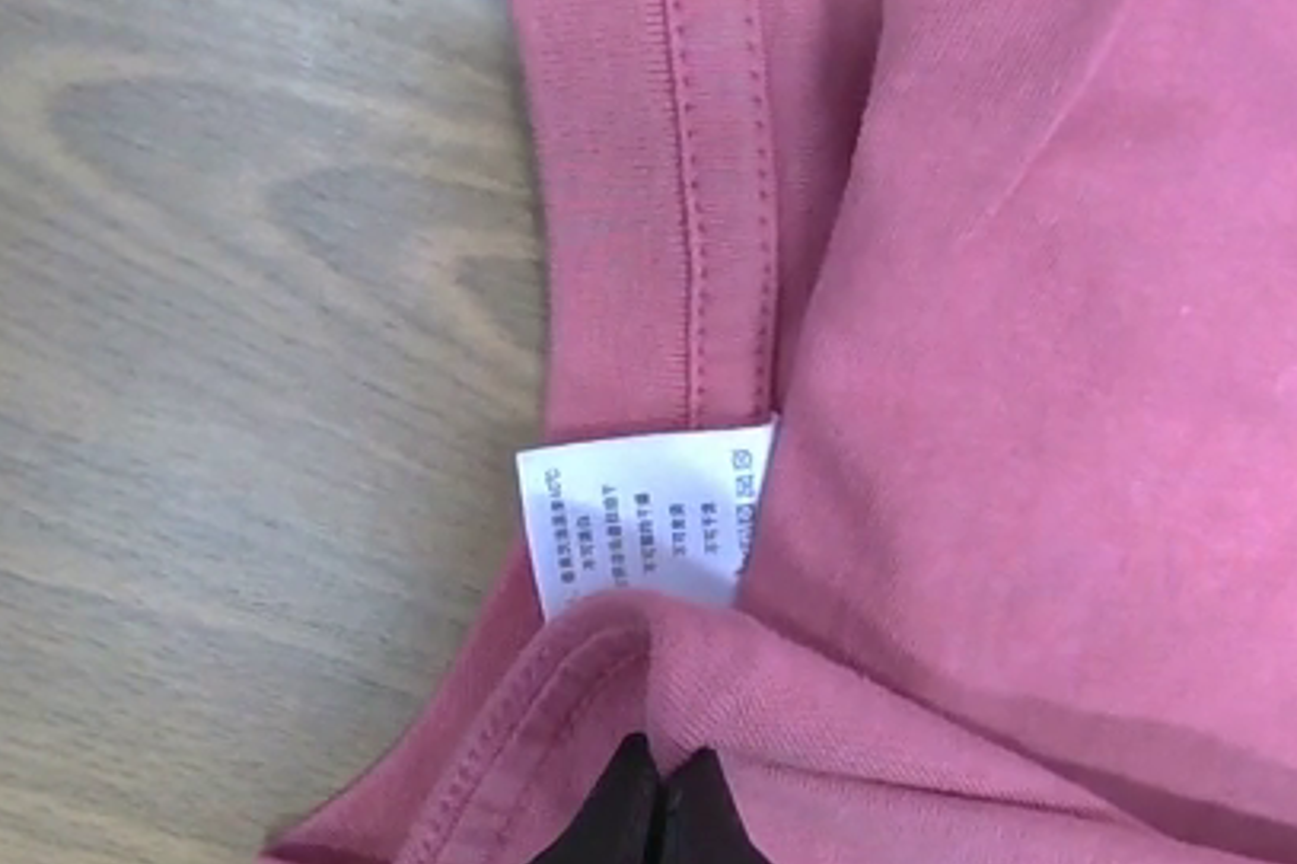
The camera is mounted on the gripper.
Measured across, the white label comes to 2.1 centimeters.
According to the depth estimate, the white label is 16.3 centimeters from the camera.
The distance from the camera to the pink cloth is 16.0 centimeters.
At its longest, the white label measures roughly 3.0 centimeters.
